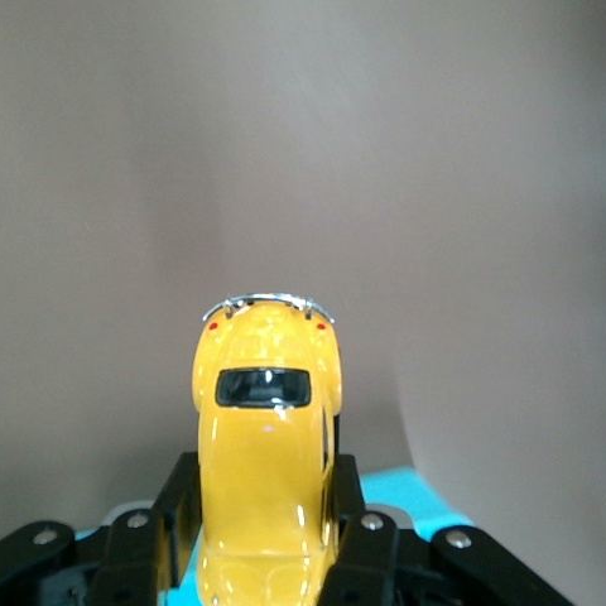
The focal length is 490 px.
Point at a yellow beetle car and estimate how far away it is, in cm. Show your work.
Pixel: (267, 369)
Edges: (198, 449), (335, 449)
Apparent size = 335 - 198 = 137 px
True size ≈ 4.0 cm
Depth = focal length × true size / apparent size = 490 × 4.0 / 137 = 14.3 cm
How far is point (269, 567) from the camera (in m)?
0.141
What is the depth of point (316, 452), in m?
0.137
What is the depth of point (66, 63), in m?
0.357
